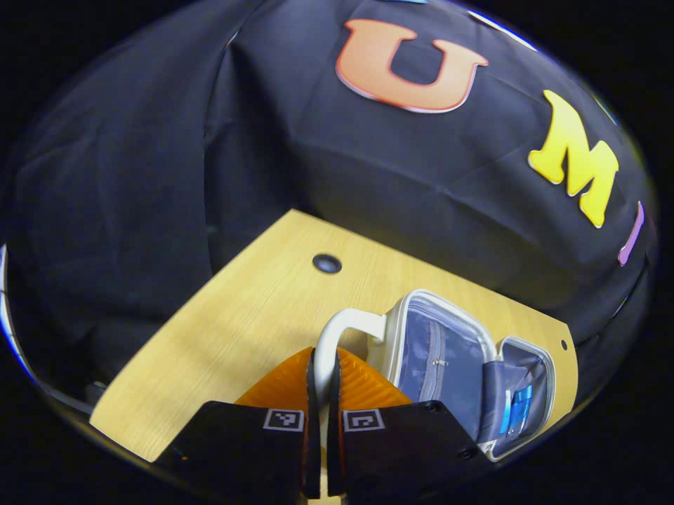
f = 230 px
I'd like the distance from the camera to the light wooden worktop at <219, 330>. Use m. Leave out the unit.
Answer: 0.230
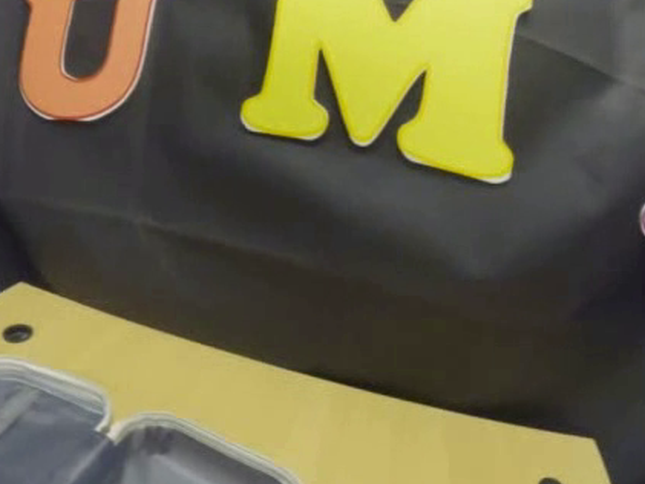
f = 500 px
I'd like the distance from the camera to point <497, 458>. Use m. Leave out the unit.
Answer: 0.572
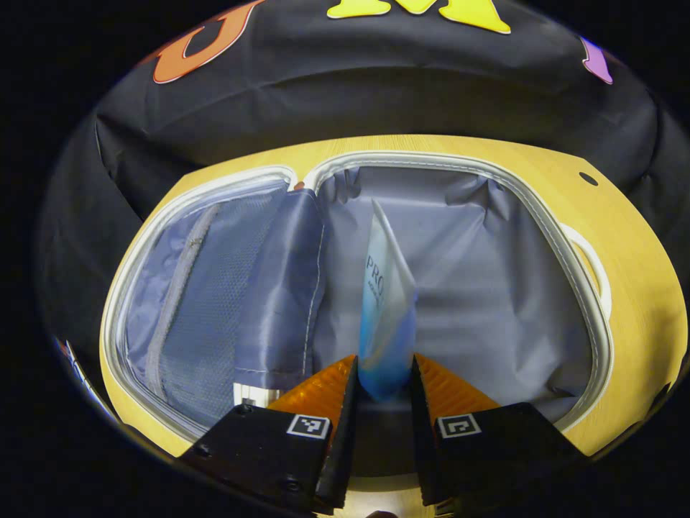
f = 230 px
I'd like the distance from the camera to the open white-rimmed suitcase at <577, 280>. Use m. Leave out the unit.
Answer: 0.096
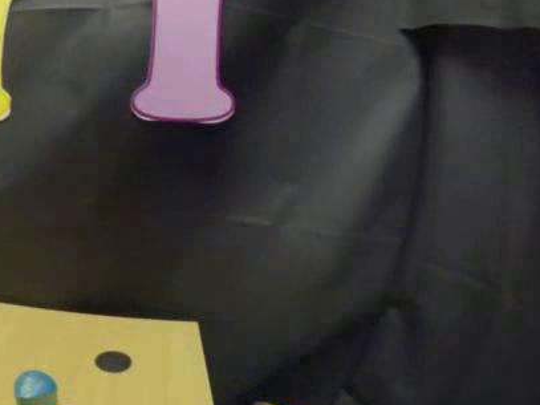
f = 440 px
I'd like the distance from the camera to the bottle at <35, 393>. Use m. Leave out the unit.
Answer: 0.271
